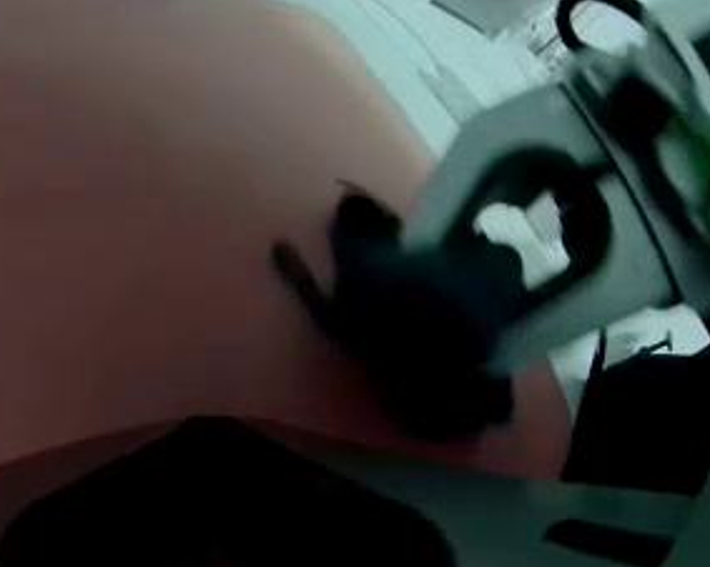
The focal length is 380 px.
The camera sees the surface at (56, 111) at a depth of 100 mm.
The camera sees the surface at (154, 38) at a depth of 149 mm.
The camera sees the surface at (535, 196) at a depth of 183 mm.
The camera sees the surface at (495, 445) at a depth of 206 mm.
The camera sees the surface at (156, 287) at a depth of 109 mm.
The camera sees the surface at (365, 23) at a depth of 359 mm.
